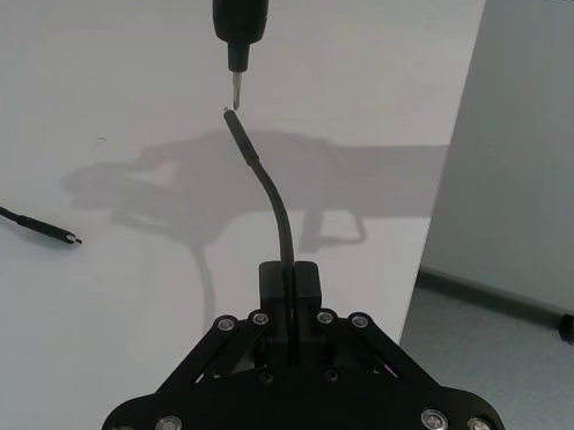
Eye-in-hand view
What's the as-the-crow-flies distance from the surface at <432, 314> to the surface at <178, 407> (cm)?
112.7
Need depth of the surface at <501, 229> from the camera. Measure in cm.
99.0
Estimate the true distance between the surface at <492, 364> and the surface at <480, 54>. Measure in cm.
70.6
Between the surface at <480, 54> and the surface at <178, 407>, which is further from where the shot was taken?
surface at <480, 54>
what is distance of the surface at <317, 154> to the camera
Measure in cm.
32.1
